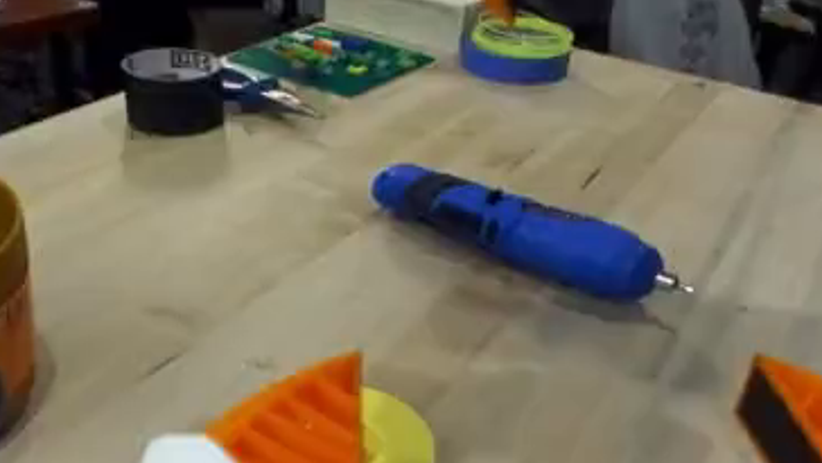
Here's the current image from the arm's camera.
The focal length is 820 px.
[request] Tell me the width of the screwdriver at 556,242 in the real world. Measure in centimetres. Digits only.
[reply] 4.5
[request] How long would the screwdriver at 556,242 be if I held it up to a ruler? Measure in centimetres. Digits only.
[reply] 23.1
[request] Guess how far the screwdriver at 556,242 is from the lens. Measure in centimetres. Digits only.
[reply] 52.1
